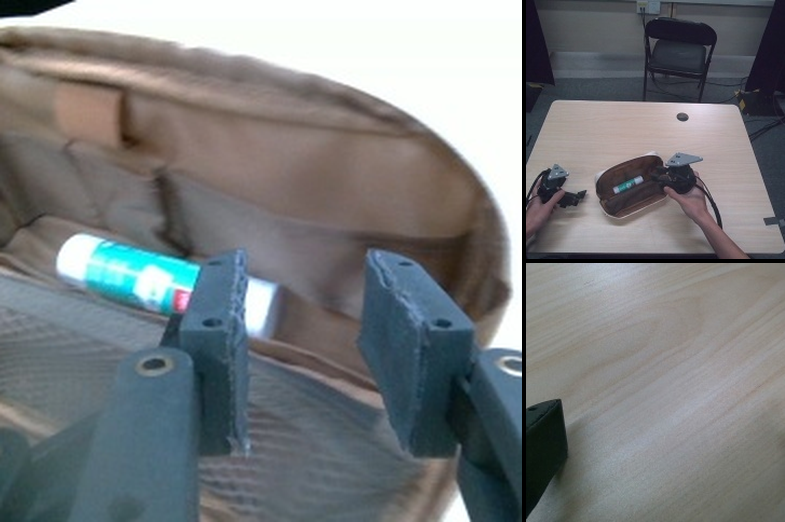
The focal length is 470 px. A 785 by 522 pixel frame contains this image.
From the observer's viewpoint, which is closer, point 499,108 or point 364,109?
point 364,109

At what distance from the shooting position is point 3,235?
9.09 inches

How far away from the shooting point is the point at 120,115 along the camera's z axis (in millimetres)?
160

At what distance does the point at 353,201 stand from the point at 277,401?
65 mm

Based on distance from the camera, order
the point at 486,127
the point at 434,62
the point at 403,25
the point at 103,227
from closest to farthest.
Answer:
the point at 103,227 < the point at 486,127 < the point at 434,62 < the point at 403,25

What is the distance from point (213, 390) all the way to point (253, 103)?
95mm

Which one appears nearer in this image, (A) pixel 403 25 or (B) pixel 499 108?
(B) pixel 499 108

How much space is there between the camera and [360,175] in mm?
141

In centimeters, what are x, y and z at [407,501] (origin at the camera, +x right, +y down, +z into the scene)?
(3.8, 6.2, 12.2)

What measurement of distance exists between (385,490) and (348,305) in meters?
0.074

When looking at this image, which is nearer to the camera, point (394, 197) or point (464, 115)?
point (394, 197)

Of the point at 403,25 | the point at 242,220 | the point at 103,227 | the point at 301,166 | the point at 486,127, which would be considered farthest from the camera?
the point at 403,25

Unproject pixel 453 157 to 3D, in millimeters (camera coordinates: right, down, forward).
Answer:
(51, -27, 124)

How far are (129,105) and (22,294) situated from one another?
72 millimetres

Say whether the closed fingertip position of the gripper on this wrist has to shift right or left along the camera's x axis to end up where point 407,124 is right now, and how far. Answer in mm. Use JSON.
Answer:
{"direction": "right", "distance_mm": 29}

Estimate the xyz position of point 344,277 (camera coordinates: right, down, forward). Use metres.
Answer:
(0.030, 0.006, 0.169)

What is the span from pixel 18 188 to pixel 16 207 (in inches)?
0.48

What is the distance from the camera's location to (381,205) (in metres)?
0.144

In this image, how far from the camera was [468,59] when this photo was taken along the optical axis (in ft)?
1.076

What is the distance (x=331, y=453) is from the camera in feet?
0.400

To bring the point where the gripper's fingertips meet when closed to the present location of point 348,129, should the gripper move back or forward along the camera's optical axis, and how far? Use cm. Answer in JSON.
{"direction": "forward", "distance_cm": 2.1}

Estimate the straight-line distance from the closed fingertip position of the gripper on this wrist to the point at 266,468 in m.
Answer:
0.054

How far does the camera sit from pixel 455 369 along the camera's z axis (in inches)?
2.91

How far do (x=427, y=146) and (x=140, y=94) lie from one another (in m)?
0.092

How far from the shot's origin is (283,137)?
0.476 feet

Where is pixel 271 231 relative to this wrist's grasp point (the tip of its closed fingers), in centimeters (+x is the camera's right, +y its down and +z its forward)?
(-0.6, -1.7, 5.6)

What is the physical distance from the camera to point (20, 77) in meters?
0.169
